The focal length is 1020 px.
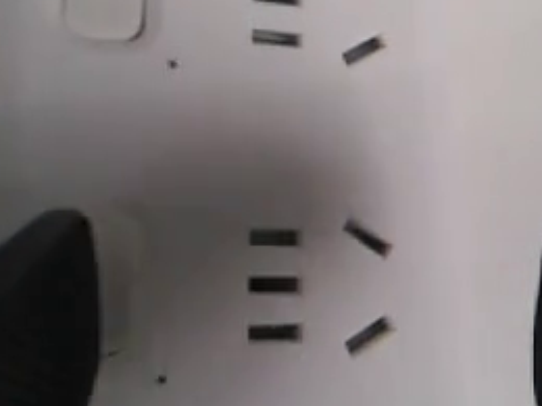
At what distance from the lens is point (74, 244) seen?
110 mm

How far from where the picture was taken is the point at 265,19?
144 mm

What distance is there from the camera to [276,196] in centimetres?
14.3

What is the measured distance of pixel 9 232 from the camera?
0.430ft

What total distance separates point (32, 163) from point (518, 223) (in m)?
0.10

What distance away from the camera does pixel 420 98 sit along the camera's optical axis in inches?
5.98

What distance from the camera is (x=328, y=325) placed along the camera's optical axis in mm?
144

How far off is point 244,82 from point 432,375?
49 mm

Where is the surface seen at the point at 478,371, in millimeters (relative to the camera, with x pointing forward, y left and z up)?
(184, -36, -29)

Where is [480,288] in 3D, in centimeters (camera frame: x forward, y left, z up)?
(18.5, -3.7, -1.5)

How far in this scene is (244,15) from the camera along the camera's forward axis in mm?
143

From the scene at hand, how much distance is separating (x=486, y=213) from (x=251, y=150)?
2.45 inches

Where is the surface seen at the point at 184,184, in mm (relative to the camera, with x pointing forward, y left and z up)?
(138, 12, 3)

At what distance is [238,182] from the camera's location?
0.14 m

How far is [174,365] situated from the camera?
136 millimetres

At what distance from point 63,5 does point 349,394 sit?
6.5 cm

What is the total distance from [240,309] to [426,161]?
0.116 feet
